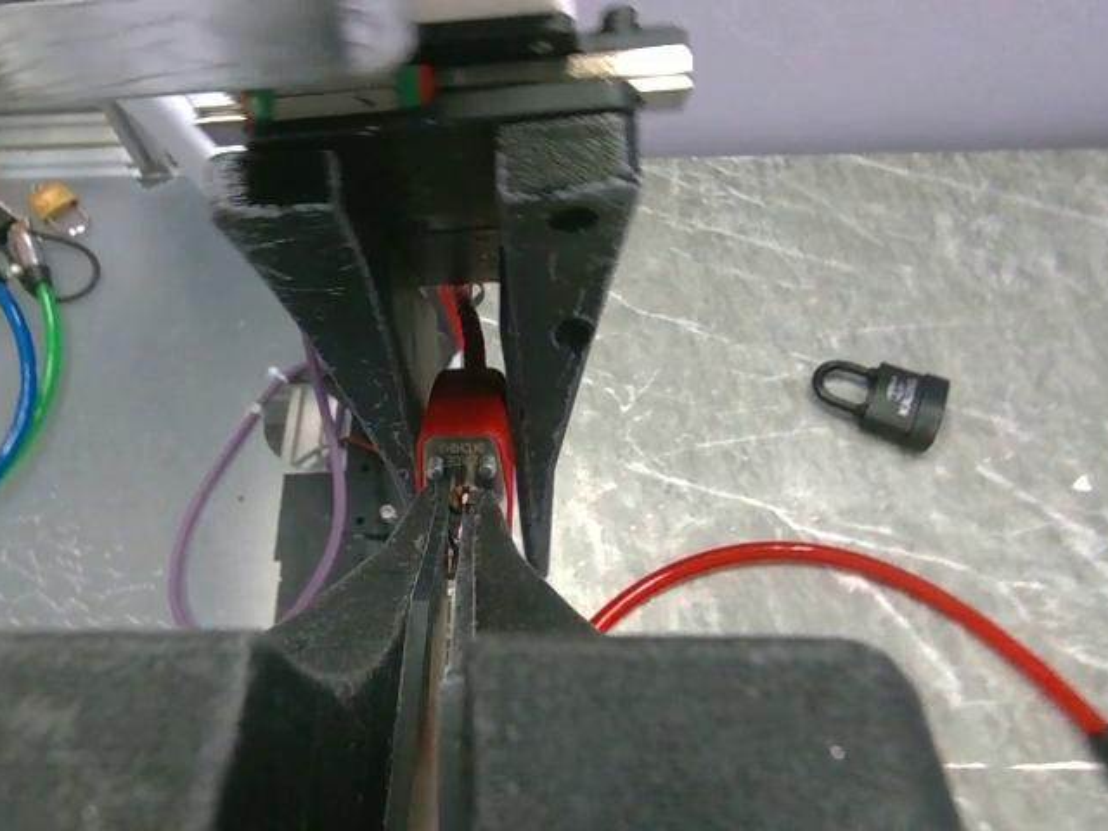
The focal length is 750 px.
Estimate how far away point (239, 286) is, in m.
0.635
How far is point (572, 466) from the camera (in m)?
0.547
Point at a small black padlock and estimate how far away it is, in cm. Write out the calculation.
Pixel: (895, 414)
Edge pixels: (869, 431), (886, 364)
Size in pixels = √((886 − 869)² + (431 − 364)²) = 69 px
Real size ≈ 5.1 cm
Distance = focal length × real size / size in pixels = 750 × 5.1 / 69 = 55.4 cm
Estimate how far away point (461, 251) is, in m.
0.164
